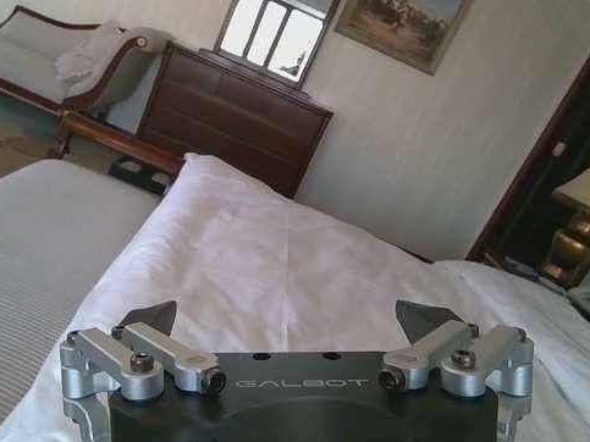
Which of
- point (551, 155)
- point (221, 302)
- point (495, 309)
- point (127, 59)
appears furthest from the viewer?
point (551, 155)

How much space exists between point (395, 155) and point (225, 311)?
3076 millimetres

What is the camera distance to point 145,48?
2.714 metres

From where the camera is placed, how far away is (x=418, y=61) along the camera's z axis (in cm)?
352.1

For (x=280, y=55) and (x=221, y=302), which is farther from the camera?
(x=280, y=55)

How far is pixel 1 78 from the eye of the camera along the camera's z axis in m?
2.744

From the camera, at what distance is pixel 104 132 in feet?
5.544

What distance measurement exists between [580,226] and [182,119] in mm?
2392

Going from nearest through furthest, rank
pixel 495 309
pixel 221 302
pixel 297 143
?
pixel 221 302, pixel 495 309, pixel 297 143

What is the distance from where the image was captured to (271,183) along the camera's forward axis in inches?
129.84

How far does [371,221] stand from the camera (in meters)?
3.899

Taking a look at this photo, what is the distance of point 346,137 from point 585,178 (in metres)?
1.640

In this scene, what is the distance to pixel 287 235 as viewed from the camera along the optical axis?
4.441ft

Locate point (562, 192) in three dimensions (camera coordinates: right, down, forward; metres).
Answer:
(1.380, -0.151, 2.574)

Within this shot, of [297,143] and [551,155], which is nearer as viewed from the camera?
[297,143]

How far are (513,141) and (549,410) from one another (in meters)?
3.031

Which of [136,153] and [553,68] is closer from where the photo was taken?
[136,153]

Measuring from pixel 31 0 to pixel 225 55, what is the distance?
1450mm

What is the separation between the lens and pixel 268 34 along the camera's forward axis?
11.106ft

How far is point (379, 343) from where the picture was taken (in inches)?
40.51

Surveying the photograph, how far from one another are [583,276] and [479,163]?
1.287m

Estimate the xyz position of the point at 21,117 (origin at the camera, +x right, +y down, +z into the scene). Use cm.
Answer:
(-181.4, -68.3, 303.9)

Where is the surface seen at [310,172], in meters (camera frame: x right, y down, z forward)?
(0.120, -0.376, 3.755)
